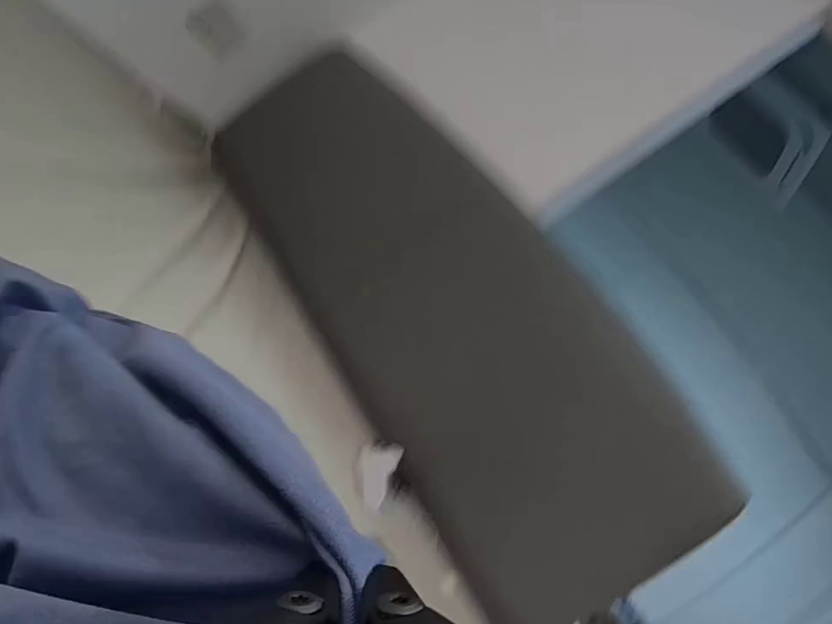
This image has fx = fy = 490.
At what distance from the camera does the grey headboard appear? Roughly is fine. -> Approximately 72 cm.
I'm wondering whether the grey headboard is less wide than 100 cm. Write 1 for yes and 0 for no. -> 1
